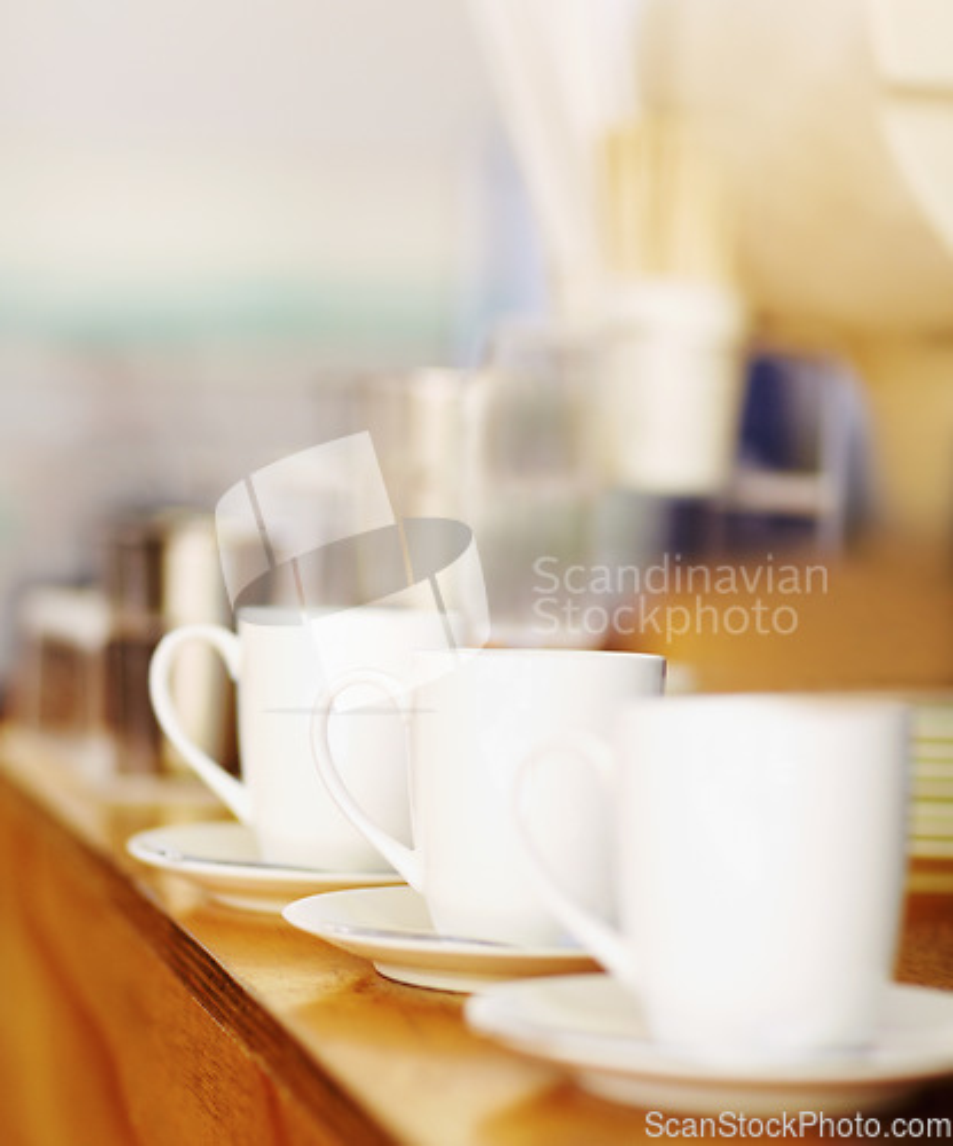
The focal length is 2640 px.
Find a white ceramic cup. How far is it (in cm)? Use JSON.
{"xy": [747, 869], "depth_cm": 78.3}
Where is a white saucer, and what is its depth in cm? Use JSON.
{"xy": [418, 943], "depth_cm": 88.8}
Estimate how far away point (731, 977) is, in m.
0.79
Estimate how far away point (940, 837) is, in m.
1.28
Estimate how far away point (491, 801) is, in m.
0.91
